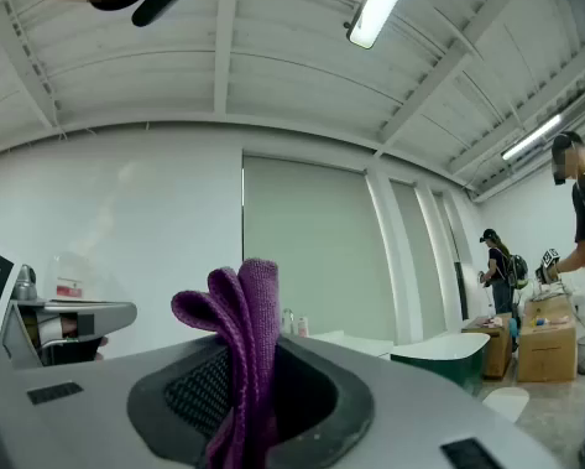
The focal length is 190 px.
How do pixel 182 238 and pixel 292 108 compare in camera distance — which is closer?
pixel 182 238

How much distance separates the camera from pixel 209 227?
1255mm

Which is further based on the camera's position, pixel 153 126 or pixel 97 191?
pixel 153 126

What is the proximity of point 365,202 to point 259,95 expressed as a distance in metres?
1.60

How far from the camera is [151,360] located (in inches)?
2.09

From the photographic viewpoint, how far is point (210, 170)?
142.5 centimetres

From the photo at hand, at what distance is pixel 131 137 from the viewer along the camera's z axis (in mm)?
1254

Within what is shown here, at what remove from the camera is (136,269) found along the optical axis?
0.96m

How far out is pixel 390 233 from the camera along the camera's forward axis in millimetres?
1984

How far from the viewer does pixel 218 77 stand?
115.3 centimetres

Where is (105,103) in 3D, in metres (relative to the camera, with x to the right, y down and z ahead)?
(-1.698, -1.305, 1.007)

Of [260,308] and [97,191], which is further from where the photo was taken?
[97,191]

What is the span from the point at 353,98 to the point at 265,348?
223.8 cm

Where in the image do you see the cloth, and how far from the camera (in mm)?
(249, 329), 79 mm

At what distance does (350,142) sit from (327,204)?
87.7 cm

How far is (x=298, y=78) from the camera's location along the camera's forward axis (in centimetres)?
142.4

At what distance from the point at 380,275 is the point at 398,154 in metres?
1.56

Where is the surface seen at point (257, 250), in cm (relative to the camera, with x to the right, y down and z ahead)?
(-27.9, 13.2, 149.0)
